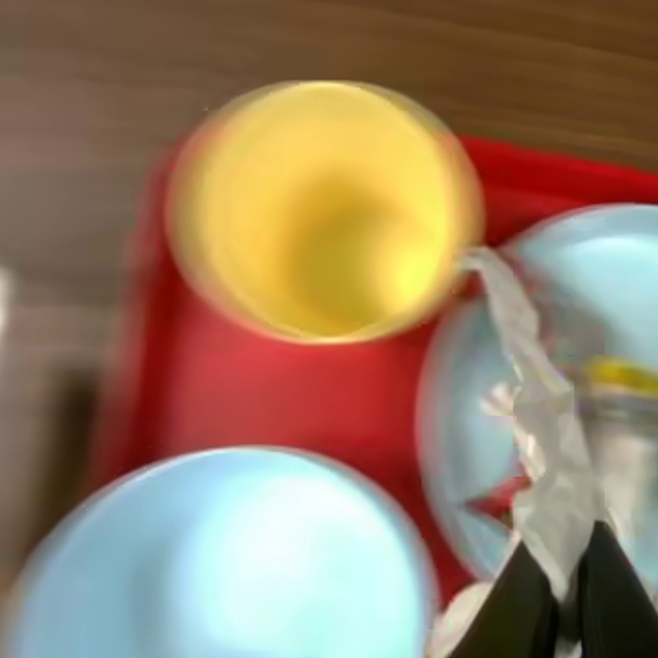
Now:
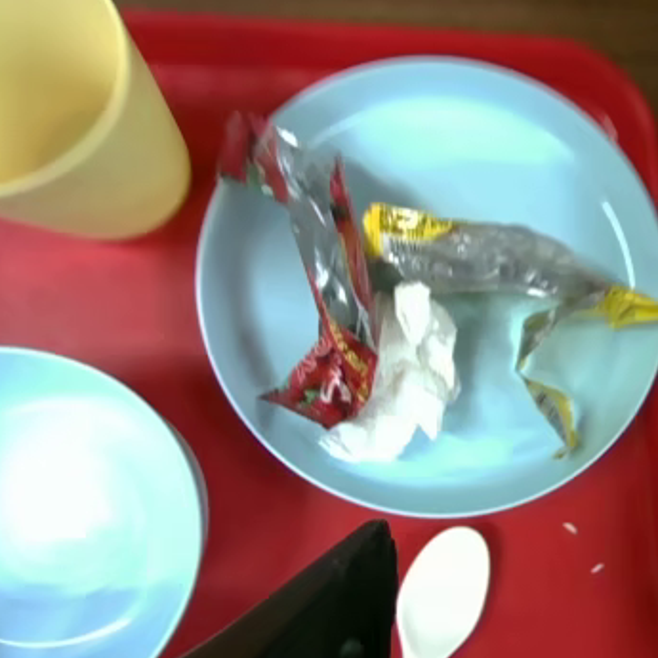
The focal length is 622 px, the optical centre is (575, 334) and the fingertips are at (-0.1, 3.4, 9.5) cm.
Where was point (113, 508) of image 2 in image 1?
[318, 585]
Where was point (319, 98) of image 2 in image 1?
[561, 230]
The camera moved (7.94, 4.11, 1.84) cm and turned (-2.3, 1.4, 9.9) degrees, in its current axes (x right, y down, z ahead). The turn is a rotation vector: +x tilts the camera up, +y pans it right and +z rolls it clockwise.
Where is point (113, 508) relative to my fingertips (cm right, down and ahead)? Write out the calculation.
Same point in image 1: (318, 585)
Lens distortion: small
Corrected for the turn = (318, 585) rotated by (2.3, -1.4, -9.9) degrees = (349, 600)
Disparity in x = 349 - 113 = 236 px
Pixels from centre = 349 - 575 = -226 px
Depth = (focal length * move right - pixels from centre * move ahead) / disparity = (622 * 7.94 - (-226) * 1.84) / 236 = (4938.68 - (-415.84)) / 236 = 5354.52 / 236 = 22.7 cm
Right of the camera ~ -17.1 cm
Down from the camera ~ 6.5 cm
From the fingertips = (right, down, depth) - fingertips = (-17.1, 6.5, 22.7) - (-0.1, 3.4, 9.5) = (-17.0, 3.1, 13.2) cm
If I closed now, would that point be between the fingertips? no
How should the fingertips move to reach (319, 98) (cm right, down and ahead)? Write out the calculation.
Same point in image 1: (561, 230)
Lens distortion: small
Corrected for the turn = (561, 230) rotated by (2.3, -1.4, -9.9) degrees = (526, 209)
Disparity in x = 526 - 319 = 207 px
Pixels from centre = 526 - 575 = -49 px
Depth = (focal length * move right - pixels from centre * move ahead) / disparity = (622 * 7.94 - (-49) * 1.84) / 207 = (4938.68 - (-90.16)) / 207 = 5028.84 / 207 = 24.3 cm
Right of the camera = (x - centre x) * depth / focal length = (319 - 575) * 24.3 / 622 = -10.0 cm
Down from the camera = (y - centre y) * depth / focal length = (98 - 334) * 24.3 / 622 = -9.2 cm
From the fingertips = (right, down, depth) - fingertips = (-10.0, -9.2, 24.3) - (-0.1, 3.4, 9.5) = (-9.9, -12.6, 14.8) cm
If I closed now, would that point be between the fingertips? no
